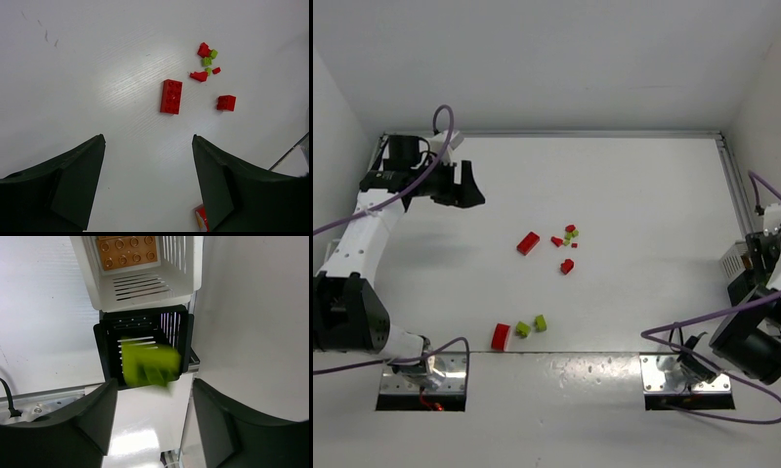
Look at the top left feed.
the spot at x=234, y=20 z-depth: 429 millimetres
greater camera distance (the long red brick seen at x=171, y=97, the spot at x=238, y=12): the spot at x=238, y=12
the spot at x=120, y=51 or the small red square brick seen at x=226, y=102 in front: the spot at x=120, y=51
